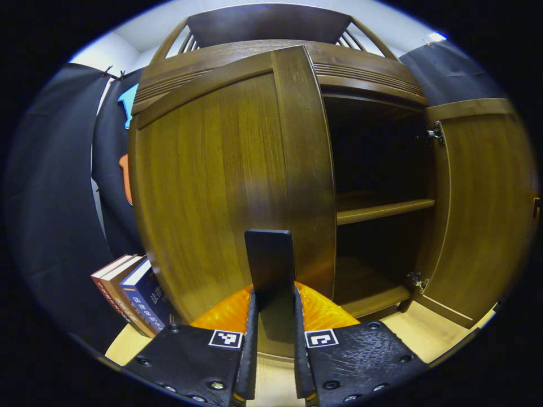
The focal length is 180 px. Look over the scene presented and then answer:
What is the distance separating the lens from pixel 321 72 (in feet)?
0.657

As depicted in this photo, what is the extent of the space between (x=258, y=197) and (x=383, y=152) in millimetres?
427

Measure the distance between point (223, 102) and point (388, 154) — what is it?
1.386 feet

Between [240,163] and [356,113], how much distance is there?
0.309m

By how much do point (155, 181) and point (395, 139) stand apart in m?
0.494

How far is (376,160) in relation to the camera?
43.7cm

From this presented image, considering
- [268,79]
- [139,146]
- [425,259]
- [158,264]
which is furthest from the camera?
[425,259]

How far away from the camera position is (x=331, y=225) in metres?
0.139

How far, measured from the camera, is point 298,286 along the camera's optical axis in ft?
0.391

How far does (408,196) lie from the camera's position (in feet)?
1.030

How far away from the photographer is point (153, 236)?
210 mm

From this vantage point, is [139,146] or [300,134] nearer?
[300,134]

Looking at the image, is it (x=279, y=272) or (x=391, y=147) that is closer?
(x=279, y=272)

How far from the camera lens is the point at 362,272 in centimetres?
46.5

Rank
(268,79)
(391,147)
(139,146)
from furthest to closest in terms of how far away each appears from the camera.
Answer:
1. (391,147)
2. (139,146)
3. (268,79)

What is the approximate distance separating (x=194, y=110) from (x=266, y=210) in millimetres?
137

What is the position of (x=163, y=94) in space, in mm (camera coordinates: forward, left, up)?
(183, 160, 181)

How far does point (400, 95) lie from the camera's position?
0.670 feet

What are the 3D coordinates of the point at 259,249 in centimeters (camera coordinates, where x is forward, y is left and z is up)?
(10.8, 0.7, -3.2)

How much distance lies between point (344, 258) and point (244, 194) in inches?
22.04

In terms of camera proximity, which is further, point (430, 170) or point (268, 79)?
point (430, 170)

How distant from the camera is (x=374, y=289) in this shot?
372 mm

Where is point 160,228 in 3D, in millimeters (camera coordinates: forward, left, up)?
(205, 147, -36)
